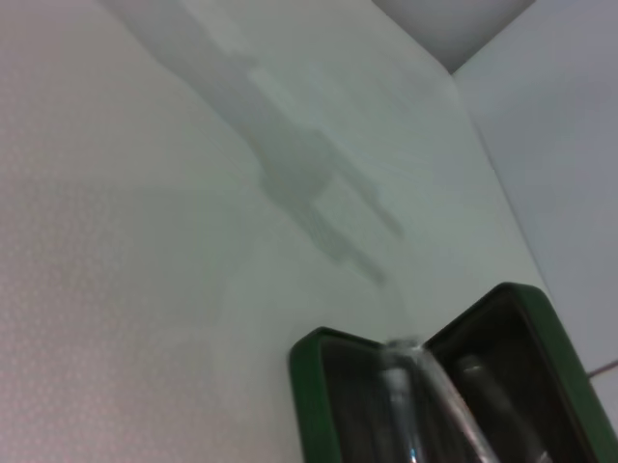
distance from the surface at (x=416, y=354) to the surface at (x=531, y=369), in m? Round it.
0.06

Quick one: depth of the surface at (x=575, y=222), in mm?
496

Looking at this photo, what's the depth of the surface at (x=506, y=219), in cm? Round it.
52

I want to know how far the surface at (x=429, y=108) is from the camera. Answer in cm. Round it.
54

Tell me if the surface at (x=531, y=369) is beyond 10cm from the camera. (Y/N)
Y.

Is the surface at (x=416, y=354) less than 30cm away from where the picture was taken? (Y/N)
Y.

